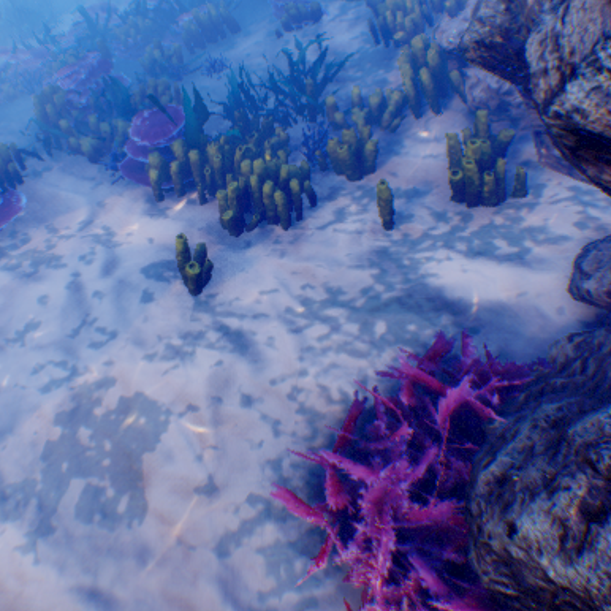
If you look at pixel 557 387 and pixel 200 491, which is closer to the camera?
pixel 557 387

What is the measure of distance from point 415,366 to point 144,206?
4.20m

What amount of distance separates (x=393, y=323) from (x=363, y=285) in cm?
56

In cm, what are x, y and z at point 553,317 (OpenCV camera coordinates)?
(198, 5, 449)

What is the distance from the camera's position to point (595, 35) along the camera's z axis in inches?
102

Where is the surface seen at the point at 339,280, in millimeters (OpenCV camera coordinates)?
(316, -279, 5214)

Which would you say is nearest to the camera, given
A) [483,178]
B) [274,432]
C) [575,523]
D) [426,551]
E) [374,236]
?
[575,523]

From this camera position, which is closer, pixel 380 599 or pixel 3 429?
pixel 380 599

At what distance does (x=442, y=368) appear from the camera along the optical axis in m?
4.06

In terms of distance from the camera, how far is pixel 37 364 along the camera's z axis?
15.5ft

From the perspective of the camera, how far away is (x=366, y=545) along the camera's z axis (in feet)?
11.3

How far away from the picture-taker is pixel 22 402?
4448 millimetres

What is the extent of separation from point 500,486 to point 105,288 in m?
4.16

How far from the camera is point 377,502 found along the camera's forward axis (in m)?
3.48

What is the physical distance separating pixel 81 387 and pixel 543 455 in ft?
11.9

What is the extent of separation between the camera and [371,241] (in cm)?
556

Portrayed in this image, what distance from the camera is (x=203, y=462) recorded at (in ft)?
13.3

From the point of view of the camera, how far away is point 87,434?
4218 mm

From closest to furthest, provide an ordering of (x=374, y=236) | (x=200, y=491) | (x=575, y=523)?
1. (x=575, y=523)
2. (x=200, y=491)
3. (x=374, y=236)

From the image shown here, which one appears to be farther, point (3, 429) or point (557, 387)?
point (3, 429)

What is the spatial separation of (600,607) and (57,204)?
685 cm

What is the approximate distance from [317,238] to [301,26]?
218 inches

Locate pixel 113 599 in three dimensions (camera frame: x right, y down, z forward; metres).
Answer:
(-1.33, 1.97, 3.57)
